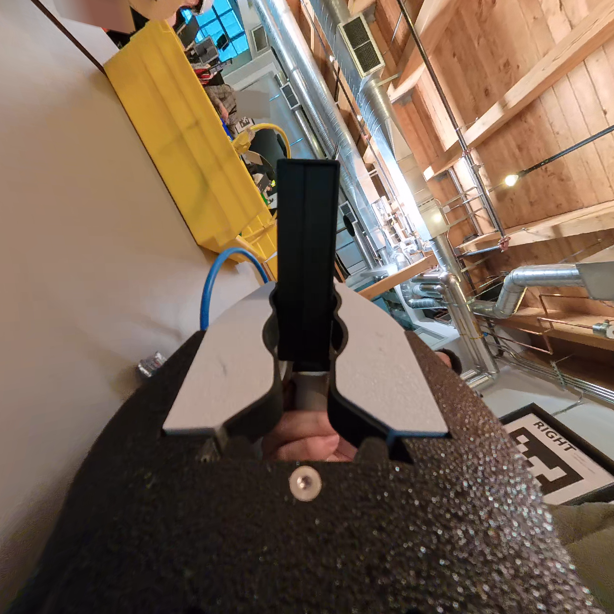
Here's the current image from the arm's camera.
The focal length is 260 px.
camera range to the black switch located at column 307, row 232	102 millimetres.
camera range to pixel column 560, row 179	2552 millimetres.
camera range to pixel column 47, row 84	202 millimetres.
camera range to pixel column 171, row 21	1402 millimetres.
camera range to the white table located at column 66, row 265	135 millimetres.
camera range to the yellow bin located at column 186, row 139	329 millimetres.
